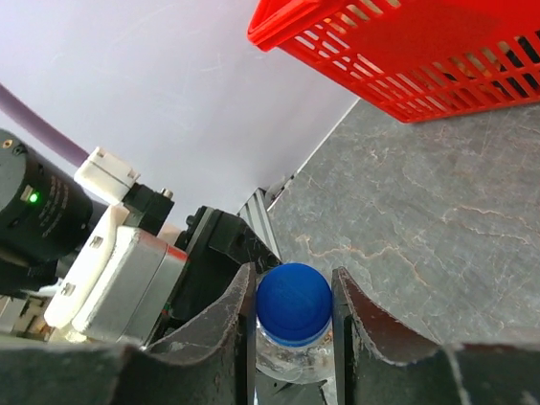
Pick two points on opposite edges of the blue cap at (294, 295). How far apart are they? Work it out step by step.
Real size: about 2.9 cm
Opposite edges: (294, 263), (294, 346)
Apparent size = 346 - 263 = 83 px
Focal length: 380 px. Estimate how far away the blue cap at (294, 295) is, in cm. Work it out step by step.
Distance = focal length * real size / apparent size = 380 * 2.9 / 83 = 13.3 cm
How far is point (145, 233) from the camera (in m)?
0.141
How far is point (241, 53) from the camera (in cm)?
60.5
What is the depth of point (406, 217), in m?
0.457
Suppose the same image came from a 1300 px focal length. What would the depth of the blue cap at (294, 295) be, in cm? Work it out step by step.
Distance = focal length * real size / apparent size = 1300 * 2.9 / 83 = 45.4 cm
